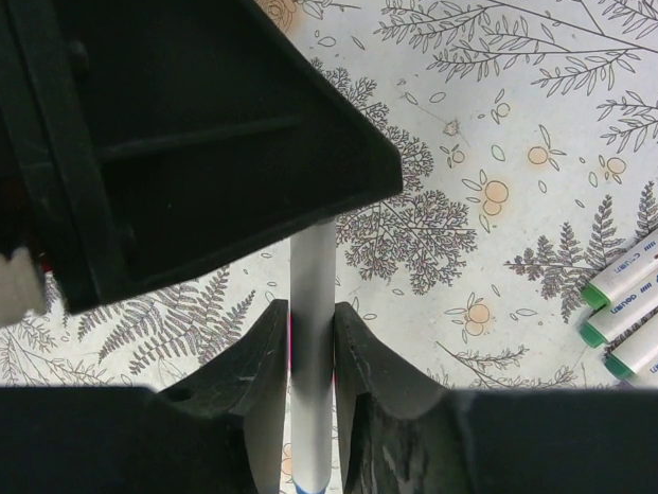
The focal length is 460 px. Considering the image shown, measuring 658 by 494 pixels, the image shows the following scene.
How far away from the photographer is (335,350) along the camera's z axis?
0.436ft

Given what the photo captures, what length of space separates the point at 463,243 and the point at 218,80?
0.16 meters

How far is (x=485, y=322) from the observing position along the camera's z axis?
0.750 feet

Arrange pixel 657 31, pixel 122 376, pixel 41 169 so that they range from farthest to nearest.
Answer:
pixel 122 376 → pixel 657 31 → pixel 41 169

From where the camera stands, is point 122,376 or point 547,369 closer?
point 547,369

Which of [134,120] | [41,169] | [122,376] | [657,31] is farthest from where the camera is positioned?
[122,376]

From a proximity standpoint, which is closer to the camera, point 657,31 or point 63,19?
point 63,19

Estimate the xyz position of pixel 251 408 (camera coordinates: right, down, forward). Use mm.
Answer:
(-11, 24, 67)

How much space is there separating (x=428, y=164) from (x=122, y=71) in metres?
0.17

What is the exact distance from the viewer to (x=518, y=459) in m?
0.03

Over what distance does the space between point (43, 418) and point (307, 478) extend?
0.402 feet

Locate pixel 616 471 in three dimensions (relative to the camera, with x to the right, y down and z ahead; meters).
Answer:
(0.019, 0.015, 0.031)

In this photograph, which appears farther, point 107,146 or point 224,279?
point 224,279

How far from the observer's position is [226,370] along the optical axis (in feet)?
0.28

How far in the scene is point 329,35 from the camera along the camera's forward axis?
0.22 m

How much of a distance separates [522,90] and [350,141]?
5.45 inches

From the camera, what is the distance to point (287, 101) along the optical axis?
0.10m

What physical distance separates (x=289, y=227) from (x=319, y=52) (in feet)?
0.50

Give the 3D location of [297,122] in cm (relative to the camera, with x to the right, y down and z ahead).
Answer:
(-0.7, -2.8, 10.2)

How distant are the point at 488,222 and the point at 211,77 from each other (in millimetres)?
167

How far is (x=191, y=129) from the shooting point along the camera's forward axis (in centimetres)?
8.7

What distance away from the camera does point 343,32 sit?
22.1cm

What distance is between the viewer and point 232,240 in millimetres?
91
